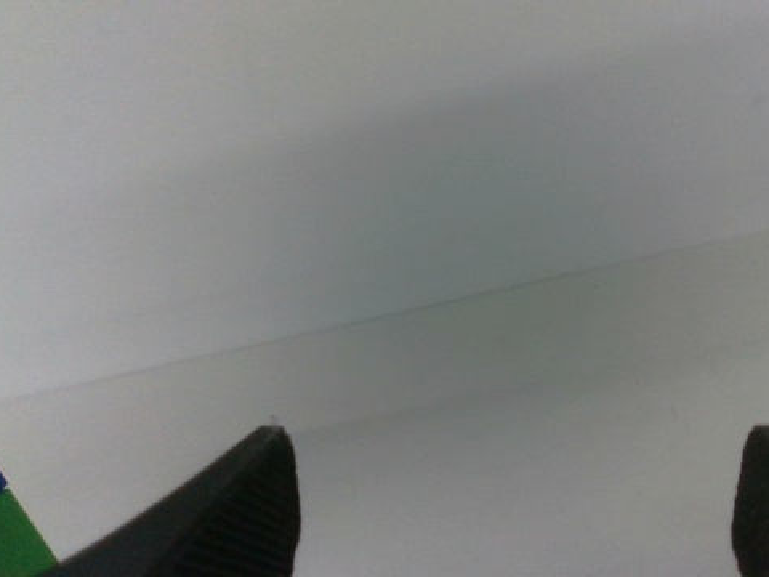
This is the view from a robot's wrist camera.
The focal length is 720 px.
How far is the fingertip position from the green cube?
32.2 cm in a straight line.
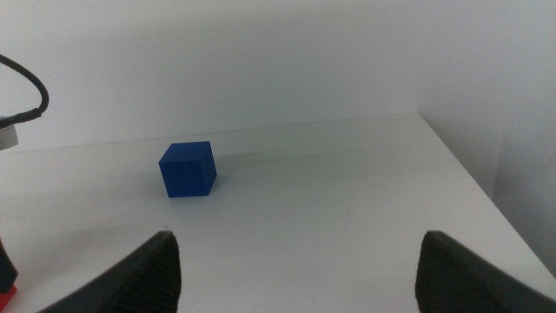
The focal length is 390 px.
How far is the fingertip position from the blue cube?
36.5 cm in a straight line.
